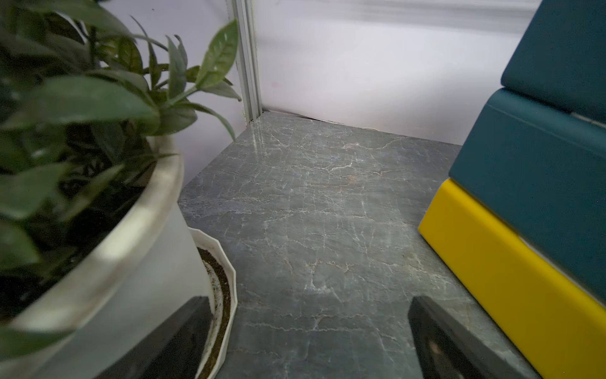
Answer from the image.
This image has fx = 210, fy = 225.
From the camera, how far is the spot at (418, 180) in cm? 31.4 cm
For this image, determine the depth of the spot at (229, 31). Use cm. 7.6 cm
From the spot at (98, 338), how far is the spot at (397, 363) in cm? 18.4 cm
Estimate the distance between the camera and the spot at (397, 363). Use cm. 16.1 cm
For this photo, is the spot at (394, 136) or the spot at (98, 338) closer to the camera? the spot at (98, 338)
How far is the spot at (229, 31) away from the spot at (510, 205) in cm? 19.9 cm
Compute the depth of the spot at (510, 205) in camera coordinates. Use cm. 15.1 cm
